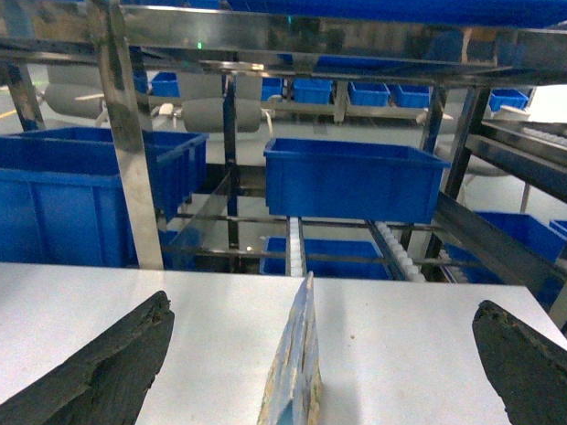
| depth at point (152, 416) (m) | 0.356 |
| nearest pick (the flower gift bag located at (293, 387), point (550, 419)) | point (550, 419) |
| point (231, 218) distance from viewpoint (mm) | 1077 |
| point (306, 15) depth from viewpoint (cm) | 40.1 |
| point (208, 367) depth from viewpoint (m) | 0.406 |
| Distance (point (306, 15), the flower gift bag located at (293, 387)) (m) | 0.371 |
